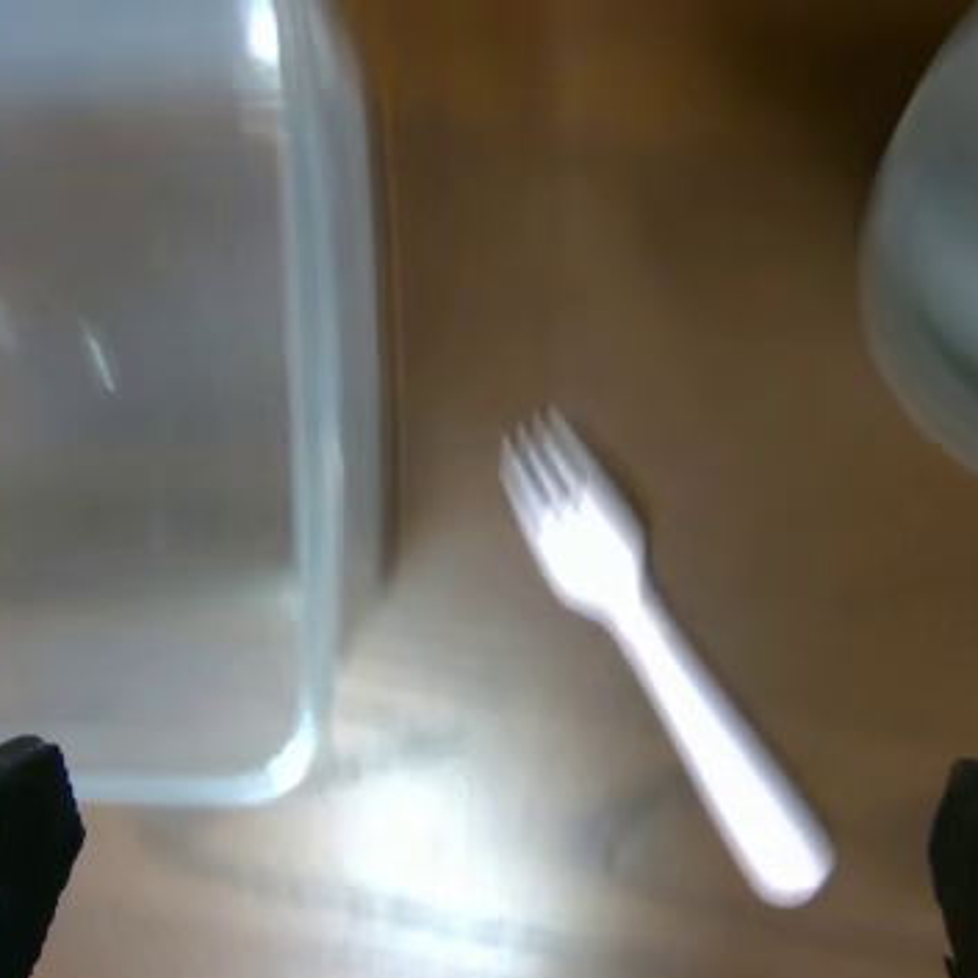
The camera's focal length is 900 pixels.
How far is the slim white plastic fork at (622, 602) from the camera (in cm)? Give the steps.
True size ≈ 16.6 cm
Opposite edges: (520, 430), (801, 901)
Size in the image = √((801 − 520)² + (901 − 430)²) = 548 px
Depth = focal length × true size ÷ size in the image = 900 × 16.6 ÷ 548 = 27.3 cm
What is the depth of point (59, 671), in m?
0.292
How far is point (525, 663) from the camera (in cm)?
27.5
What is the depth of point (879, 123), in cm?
24.5
